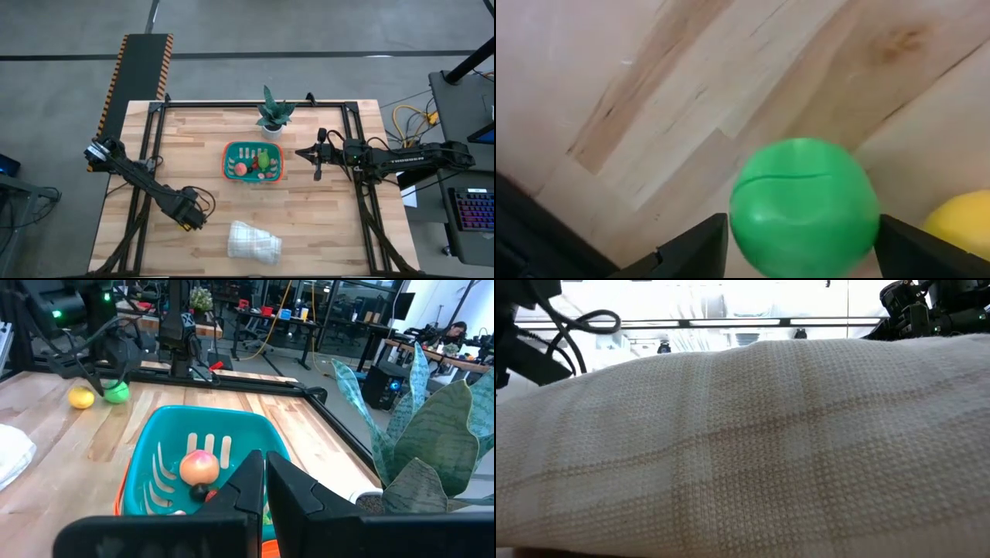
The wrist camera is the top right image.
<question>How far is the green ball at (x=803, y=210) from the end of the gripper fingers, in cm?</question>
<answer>About 2.4 cm.</answer>
